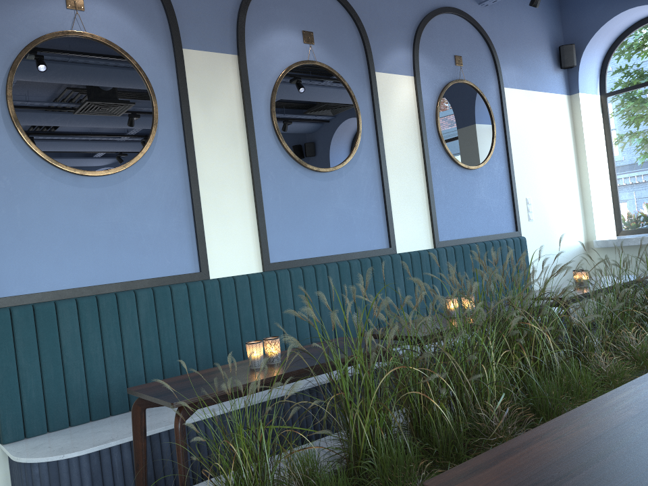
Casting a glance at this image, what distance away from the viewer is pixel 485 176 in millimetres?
5812

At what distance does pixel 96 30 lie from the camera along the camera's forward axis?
3618 millimetres

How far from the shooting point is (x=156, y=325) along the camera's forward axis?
362cm

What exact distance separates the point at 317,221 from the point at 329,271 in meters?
0.40

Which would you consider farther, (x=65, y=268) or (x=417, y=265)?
(x=417, y=265)

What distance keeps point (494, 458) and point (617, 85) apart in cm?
679

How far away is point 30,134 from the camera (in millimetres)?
3334

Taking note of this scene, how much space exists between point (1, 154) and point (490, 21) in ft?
15.6

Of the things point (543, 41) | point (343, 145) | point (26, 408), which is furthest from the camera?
point (543, 41)

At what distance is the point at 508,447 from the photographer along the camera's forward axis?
4.53ft

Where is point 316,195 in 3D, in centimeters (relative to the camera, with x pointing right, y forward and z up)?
(-5, 454, 36)

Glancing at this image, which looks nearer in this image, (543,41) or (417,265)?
(417,265)

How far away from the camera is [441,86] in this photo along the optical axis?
217 inches

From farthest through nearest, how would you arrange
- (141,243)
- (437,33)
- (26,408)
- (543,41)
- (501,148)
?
(543,41) → (501,148) → (437,33) → (141,243) → (26,408)

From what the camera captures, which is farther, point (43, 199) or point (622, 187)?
point (622, 187)

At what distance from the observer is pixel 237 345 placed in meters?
3.94

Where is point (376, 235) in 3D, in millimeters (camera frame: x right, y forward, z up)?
(426, 4876, 58)

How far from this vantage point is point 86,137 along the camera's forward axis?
11.5 feet

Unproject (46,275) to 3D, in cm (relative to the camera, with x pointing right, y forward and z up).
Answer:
(-155, 334, -18)

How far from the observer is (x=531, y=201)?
625cm

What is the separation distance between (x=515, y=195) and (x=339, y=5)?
260 cm

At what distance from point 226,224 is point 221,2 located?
1.55 meters

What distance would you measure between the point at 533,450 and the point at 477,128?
15.8ft
